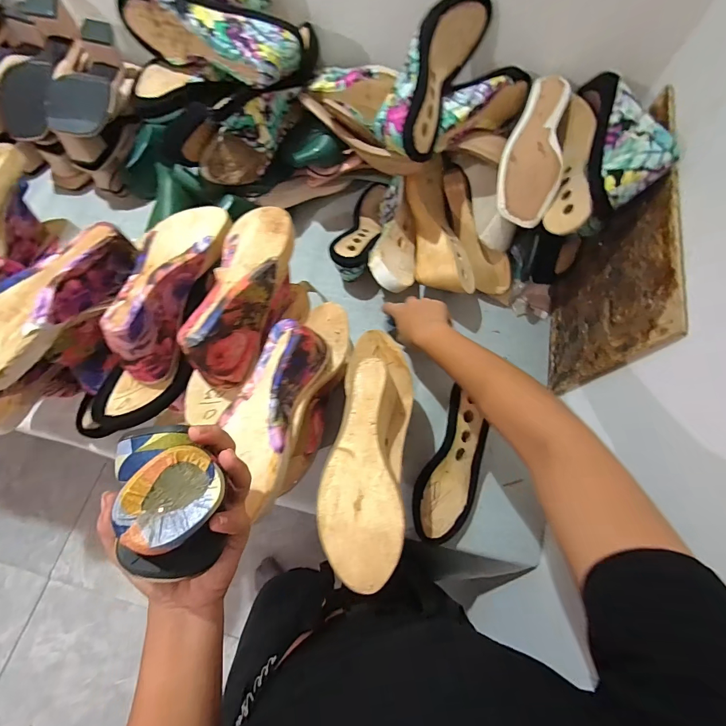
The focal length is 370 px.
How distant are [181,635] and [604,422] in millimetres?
491

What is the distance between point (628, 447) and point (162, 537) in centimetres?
45.1

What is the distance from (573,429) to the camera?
1.032 ft

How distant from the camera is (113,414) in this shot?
43.2 centimetres

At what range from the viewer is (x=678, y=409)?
355mm

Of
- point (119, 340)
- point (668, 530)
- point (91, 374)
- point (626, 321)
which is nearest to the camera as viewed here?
point (668, 530)

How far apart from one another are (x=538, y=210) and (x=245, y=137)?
0.443m

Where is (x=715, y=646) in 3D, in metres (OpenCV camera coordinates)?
(0.191, 0.154, 0.200)

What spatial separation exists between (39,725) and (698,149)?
6.404 ft

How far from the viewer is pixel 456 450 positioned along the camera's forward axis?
0.530m

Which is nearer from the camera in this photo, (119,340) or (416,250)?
(119,340)

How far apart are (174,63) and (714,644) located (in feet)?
2.669

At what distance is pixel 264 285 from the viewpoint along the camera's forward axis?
42.0 centimetres

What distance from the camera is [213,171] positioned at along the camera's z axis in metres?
0.569

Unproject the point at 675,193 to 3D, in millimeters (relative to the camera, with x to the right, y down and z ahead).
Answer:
(360, -195, 424)

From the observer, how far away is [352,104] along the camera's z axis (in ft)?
1.962

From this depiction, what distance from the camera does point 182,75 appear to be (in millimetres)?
528

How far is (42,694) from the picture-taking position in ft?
3.549

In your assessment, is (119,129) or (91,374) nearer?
(91,374)

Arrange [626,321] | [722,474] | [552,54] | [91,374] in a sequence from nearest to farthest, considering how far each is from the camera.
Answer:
[722,474], [626,321], [91,374], [552,54]

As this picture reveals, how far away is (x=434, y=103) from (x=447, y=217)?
18.7cm

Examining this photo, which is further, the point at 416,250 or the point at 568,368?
the point at 416,250

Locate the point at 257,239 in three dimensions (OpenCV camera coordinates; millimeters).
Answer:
(-124, -144, 432)
